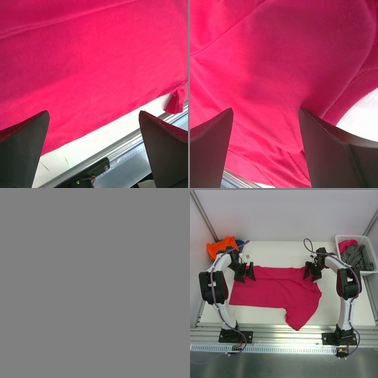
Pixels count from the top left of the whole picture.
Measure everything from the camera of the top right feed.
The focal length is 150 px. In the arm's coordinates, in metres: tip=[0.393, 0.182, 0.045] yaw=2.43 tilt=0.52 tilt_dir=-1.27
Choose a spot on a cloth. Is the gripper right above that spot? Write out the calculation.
Cloth: pixel (277, 70)
Going straight down, the gripper lands at: (273, 102)
Error right in the image ~ 0.004 m
Error up in the image ~ 0.039 m
Image right, in the arm's axes = (cos(yaw), sin(yaw)) = (cos(2.43), sin(2.43)) = (-0.757, 0.653)
Image up, in the arm's axes = (-sin(yaw), cos(yaw)) = (-0.653, -0.757)
Move = error right * image right + error up * image up = 0.004 * (-0.757, 0.653) + 0.039 * (-0.653, -0.757) = (-0.028, -0.027) m
Goal = tip + move = (0.393, 0.182) + (-0.028, -0.027) = (0.365, 0.155) m
Length of the move = sqrt((-0.028)**2 + (-0.027)**2) = 0.039 m
Lined up (within 0.02 m)? 0.039 >= 0.02, so no
